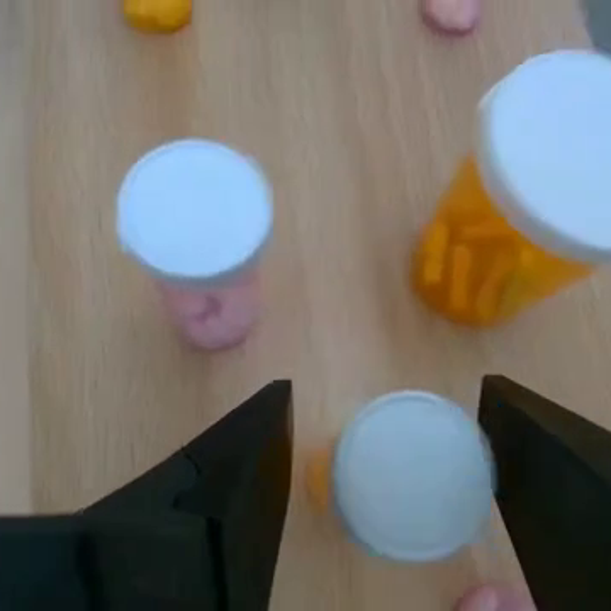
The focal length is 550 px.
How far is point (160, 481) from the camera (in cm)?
6.6
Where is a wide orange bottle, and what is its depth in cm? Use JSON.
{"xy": [557, 204], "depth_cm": 10.3}
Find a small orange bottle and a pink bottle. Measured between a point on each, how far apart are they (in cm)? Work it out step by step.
Small orange bottle: at (413, 481), depth ≈ 8.3 cm
Pink bottle: at (194, 229), depth ≈ 9.4 cm
Offset across the image ≈ 5.3 cm
Depth offset = 9.4 - 8.3 = 1.1 cm
Total distance = √(offset across the image² + depth offset²) = √(5.3² + 1.1²) = 5.4 cm
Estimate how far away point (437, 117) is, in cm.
18.0
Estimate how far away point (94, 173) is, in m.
0.157
